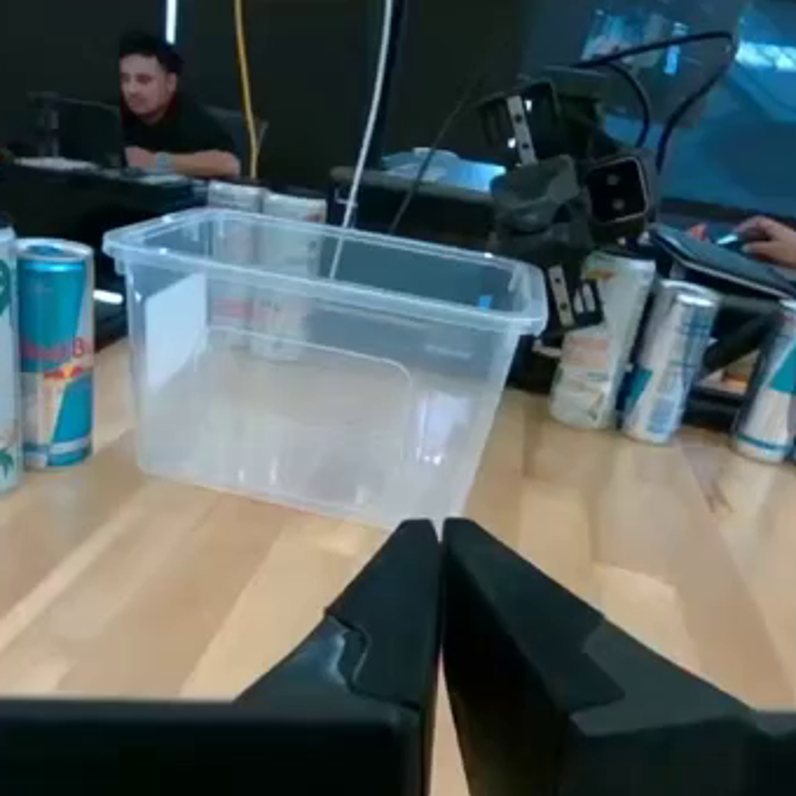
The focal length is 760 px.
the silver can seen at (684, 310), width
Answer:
I'd estimate 5.1 cm.
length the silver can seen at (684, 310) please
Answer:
It's about 13.4 cm long.
